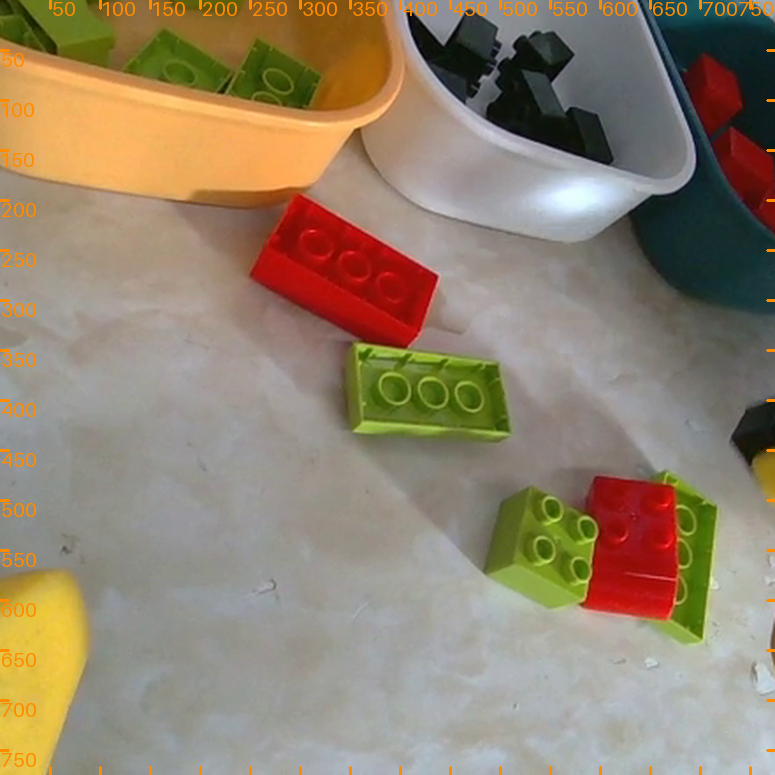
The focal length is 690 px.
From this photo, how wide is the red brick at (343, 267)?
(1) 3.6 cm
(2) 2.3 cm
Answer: (1) 3.6 cm
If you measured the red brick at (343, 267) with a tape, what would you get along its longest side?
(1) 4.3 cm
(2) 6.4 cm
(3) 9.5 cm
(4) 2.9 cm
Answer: (2) 6.4 cm
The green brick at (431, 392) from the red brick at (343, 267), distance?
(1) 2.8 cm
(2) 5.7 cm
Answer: (2) 5.7 cm
